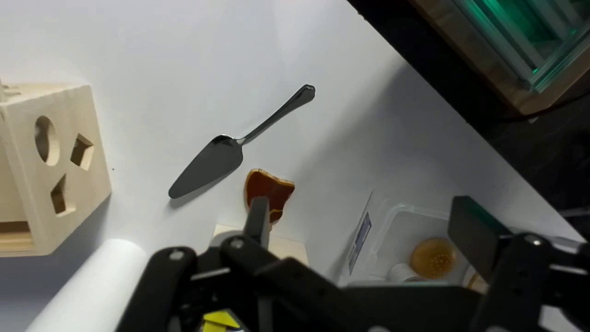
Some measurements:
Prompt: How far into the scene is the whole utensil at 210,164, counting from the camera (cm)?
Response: 44.1 centimetres.

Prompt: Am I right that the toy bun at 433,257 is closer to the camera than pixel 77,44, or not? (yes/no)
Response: No.

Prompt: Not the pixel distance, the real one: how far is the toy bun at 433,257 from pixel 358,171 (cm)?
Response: 19.1 centimetres.

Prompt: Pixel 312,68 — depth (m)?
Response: 0.411 metres.

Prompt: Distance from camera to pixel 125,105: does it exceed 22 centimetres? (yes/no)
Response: Yes.

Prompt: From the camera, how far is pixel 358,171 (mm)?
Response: 466 millimetres.

